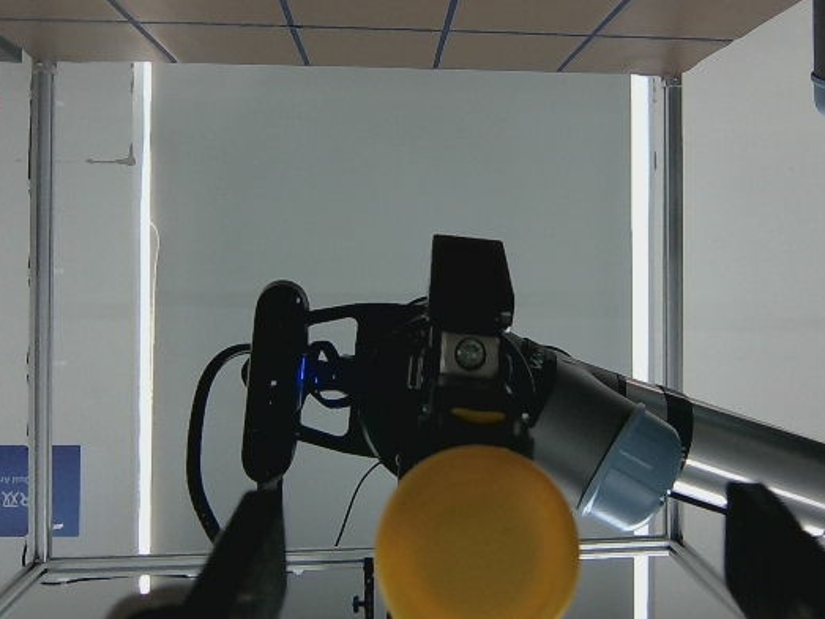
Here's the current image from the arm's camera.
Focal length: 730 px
The hand-frame displacement from the fingertips to the cap located at (477, 539) is 0.01 m to the left, 0.00 m down and 0.01 m back.
